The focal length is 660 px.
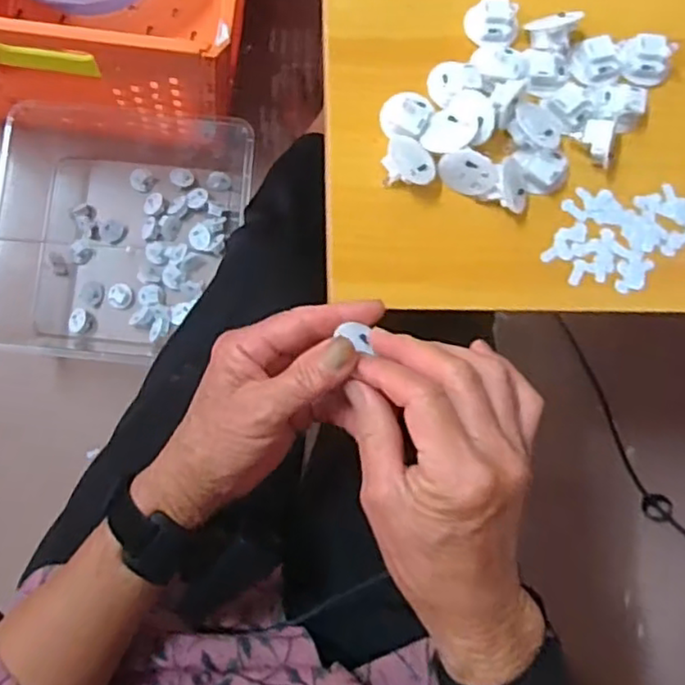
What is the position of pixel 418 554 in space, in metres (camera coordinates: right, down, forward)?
(0.030, 0.092, 0.334)

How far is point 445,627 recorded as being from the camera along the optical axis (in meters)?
0.34

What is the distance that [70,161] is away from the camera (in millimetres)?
854

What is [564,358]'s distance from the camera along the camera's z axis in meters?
0.96

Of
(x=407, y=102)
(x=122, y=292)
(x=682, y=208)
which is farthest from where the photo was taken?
(x=122, y=292)

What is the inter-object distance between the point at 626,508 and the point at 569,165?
66.0cm

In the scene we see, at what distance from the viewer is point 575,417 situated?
3.192 feet

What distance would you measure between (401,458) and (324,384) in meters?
0.05

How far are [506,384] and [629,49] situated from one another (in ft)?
0.76

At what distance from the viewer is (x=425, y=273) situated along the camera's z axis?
40.6cm

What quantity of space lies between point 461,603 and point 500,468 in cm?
6.4

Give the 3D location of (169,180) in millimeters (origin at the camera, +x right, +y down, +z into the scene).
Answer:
(-241, -226, 861)

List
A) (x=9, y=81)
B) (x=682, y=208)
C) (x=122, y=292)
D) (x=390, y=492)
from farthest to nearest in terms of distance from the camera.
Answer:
(x=122, y=292) > (x=9, y=81) > (x=682, y=208) > (x=390, y=492)

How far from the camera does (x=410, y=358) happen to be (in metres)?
0.36

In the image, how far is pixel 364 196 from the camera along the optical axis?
0.40m

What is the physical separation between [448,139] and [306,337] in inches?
5.74

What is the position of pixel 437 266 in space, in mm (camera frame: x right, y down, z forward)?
(53, -49, 408)

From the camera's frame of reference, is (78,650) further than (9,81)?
No

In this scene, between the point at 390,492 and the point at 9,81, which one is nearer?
the point at 390,492

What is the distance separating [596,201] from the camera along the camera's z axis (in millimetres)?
425

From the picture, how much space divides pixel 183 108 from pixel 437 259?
46.0 cm

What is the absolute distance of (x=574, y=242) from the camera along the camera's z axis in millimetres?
421
